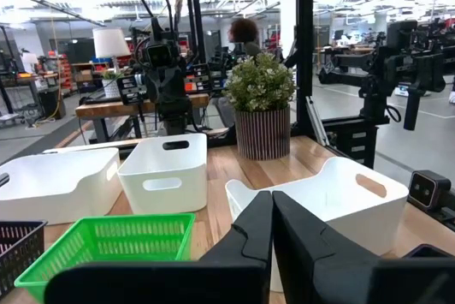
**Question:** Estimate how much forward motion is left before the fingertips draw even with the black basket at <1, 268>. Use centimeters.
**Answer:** 16

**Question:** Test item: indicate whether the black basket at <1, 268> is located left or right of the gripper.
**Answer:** left

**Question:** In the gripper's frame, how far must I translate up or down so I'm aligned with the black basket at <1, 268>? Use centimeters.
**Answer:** down: 18

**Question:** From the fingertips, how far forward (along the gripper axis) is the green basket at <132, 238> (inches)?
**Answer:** 9

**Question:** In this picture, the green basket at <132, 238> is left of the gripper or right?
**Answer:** left

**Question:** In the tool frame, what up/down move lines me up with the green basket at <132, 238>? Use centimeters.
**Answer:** down: 18

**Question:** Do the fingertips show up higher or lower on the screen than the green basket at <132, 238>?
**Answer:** higher

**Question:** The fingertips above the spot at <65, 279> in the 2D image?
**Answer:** yes

